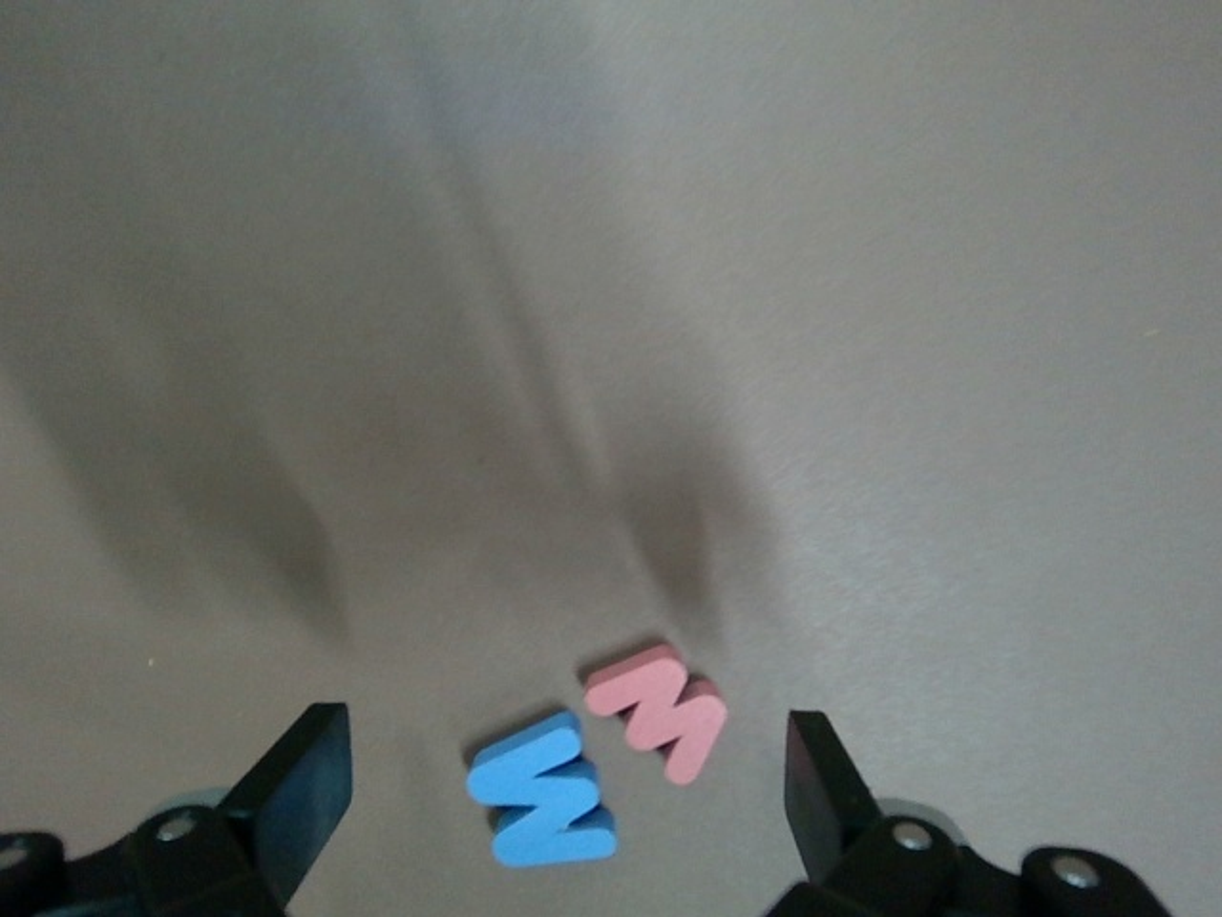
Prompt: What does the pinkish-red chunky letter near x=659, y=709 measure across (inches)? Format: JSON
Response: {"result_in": 1.3}

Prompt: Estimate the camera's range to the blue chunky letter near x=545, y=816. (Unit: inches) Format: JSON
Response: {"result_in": 7.3}

